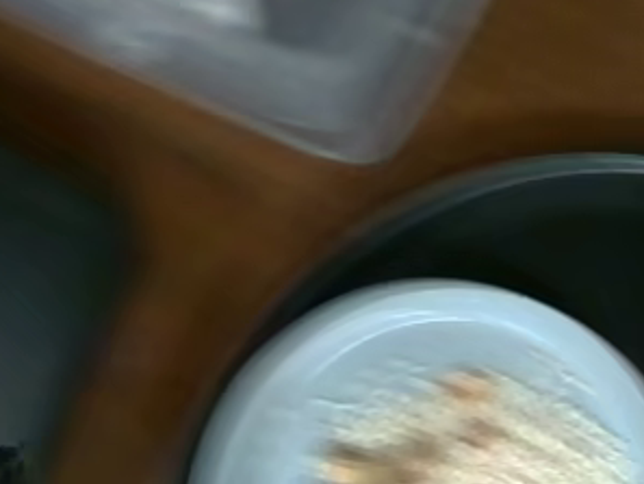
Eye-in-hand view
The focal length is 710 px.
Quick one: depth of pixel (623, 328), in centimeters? roughly 28.5cm
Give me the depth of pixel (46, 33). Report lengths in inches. roughly 12.6in
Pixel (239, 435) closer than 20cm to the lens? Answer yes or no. no
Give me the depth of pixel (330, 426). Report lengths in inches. roughly 11.1in
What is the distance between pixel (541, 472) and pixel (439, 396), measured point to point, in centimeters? roughly 5.0cm
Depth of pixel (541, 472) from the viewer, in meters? roughly 0.272m
